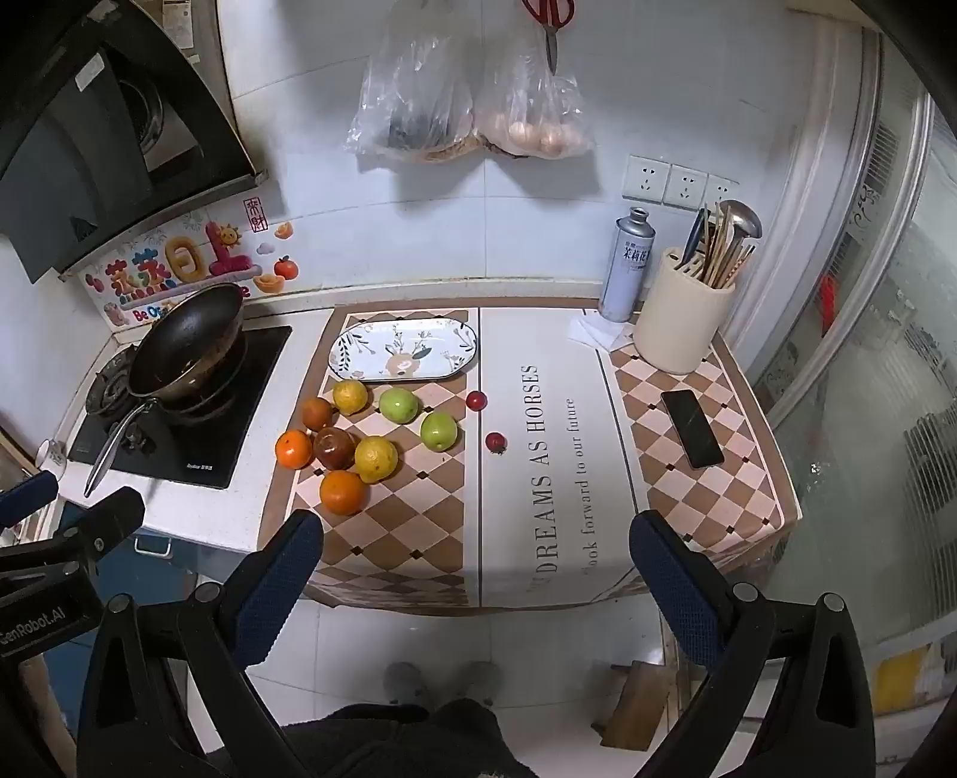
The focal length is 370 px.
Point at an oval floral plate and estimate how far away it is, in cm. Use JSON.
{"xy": [404, 349], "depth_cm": 69.0}
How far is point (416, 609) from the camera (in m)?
0.665
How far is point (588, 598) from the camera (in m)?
0.580
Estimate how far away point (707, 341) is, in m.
0.581
